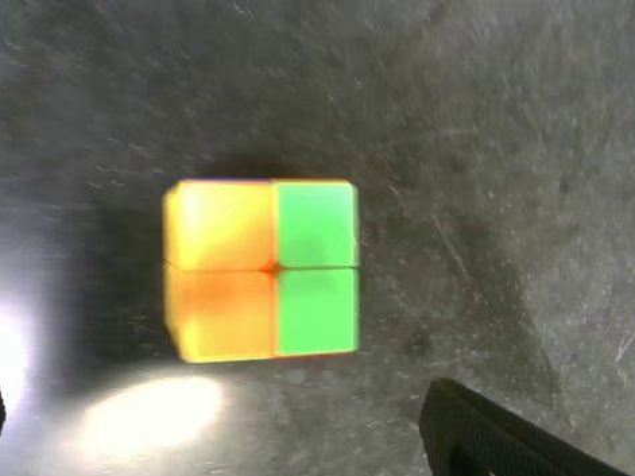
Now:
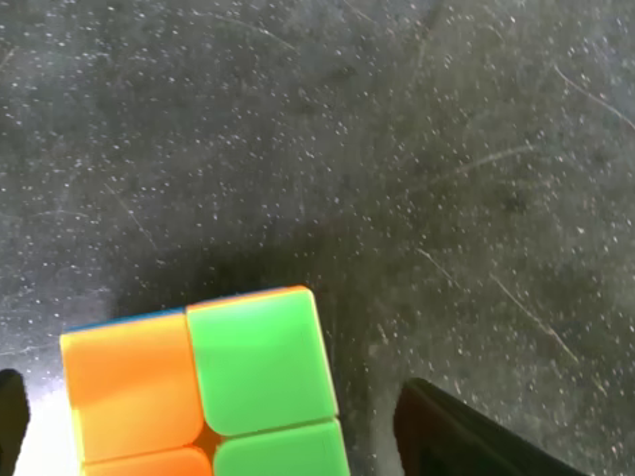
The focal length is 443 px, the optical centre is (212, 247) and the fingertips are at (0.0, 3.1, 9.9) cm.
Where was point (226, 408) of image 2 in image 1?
[291, 250]
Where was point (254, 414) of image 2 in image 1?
[307, 256]
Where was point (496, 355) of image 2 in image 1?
[422, 268]
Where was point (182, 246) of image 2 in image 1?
[228, 149]
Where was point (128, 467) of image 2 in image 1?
[221, 278]
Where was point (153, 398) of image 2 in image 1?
[243, 235]
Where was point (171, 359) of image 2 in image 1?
[258, 212]
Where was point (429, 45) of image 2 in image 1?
[429, 36]
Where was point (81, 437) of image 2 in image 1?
[191, 254]
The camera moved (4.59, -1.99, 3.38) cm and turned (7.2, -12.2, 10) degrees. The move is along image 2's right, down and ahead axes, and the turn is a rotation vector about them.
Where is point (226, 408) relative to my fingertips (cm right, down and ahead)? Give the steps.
Match in image 1: (291, 250)
Lens distortion: small
With the camera's turn undone = (291, 250) rotated by (-7.2, 12.2, -10) degrees = (399, 284)
Disparity in x = 399 - 226 = 173 px
Pixels from centre = 399 - 212 = 187 px
Depth = (focal length × move right - pixels from centre × move ahead) / disparity = (443 × 4.59 - 187 × 3.38) / 173 = (2033.37 - 632.06) / 173 = 1401.31 / 173 = 8.1 cm
Right of the camera = (x - centre x) × depth / focal length = (226 - 212) × 8.1 / 443 = 0.3 cm
Down from the camera = (y - centre y) × depth / focal length = (408 - 247) × 8.1 / 443 = 2.9 cm
Offset = (right, down, depth) - fingertips = (0.3, 2.9, 8.1) - (0.0, 3.1, 9.9) = (0.3, -0.2, -1.8) cm
Between the fingers? yes
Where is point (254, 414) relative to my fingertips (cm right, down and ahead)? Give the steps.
Match in image 1: (307, 256)
Lens distortion: small
With the camera's turn undone = (307, 256) rotated by (-7.2, 12.2, -10) degrees = (418, 288)
Disparity in x = 418 - 254 = 164 px
Pixels from centre = 418 - 212 = 206 px
Depth = (focal length × move right - pixels from centre × move ahead) / disparity = (443 × 4.59 - 206 × 3.38) / 164 = (2033.37 - 696.28) / 164 = 1337.09 / 164 = 8.2 cm
Right of the camera = (x - centre x) × depth / focal length = (254 - 212) × 8.2 / 443 = 0.8 cm
Down from the camera = (y - centre y) × depth / focal length = (414 - 247) × 8.2 / 443 = 3.1 cm
Offset = (right, down, depth) - fingertips = (0.8, 3.1, 8.2) - (0.0, 3.1, 9.9) = (0.8, 0.0, -1.7) cm
Between the fingers? yes
